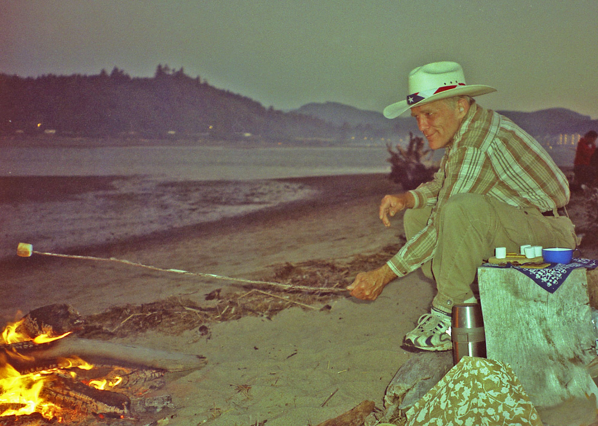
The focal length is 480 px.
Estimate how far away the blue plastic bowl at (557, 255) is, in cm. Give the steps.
Edges: (542, 254), (572, 256)
True size across the view ≈ 14.9 cm
Size in pixels = √((572 - 542)² + (256 - 254)²) = 30 px
Depth = focal length · true size / size in pixels = 480 · 14.9 / 30 = 238.4 cm
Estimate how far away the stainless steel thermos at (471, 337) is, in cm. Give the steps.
Edges: (466, 303), (469, 356)
True size across the view ≈ 26.1 cm
Size in pixels = √((469 - 466)² + (356 - 303)²) = 53 px
Depth = focal length · true size / size in pixels = 480 · 26.1 / 53 = 236.4 cm
